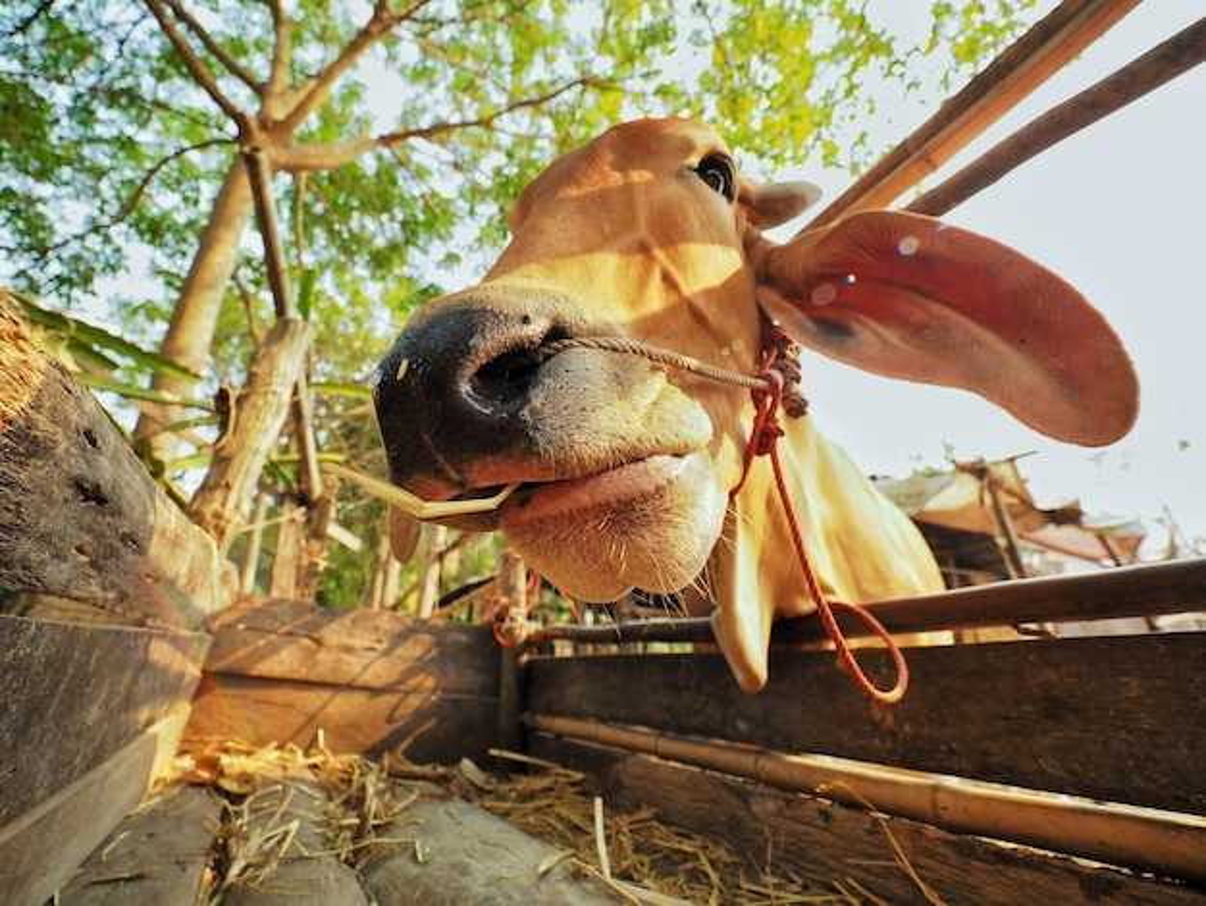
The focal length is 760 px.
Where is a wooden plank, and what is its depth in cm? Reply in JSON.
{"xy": [341, 719], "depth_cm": 140.2}
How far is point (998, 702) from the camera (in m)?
0.70
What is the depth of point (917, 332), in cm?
83.4
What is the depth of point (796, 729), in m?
0.89
